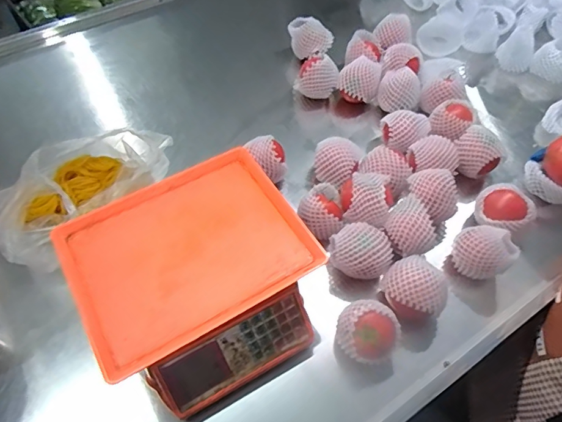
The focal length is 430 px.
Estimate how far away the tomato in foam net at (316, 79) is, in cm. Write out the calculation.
Edge pixels: (294, 81), (338, 81)
True size: about 9.1 cm
Apparent size = 338 - 294 = 44 px
Depth = focal length * true size / apparent size = 430 * 9.1 / 44 = 88.9 cm
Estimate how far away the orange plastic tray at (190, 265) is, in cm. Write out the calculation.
Edge pixels: (79, 315), (292, 207)
True size: about 31.7 cm
Apparent size = sqrt((292 - 79)^2 + (315 - 207)^2) = 239 px
Depth = focal length * true size / apparent size = 430 * 31.7 / 239 = 57.0 cm
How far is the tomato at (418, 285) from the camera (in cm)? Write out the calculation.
Edge pixels: (379, 287), (448, 287)
True size: about 10.1 cm
Apparent size = 448 - 379 = 69 px
Depth = focal length * true size / apparent size = 430 * 10.1 / 69 = 62.9 cm
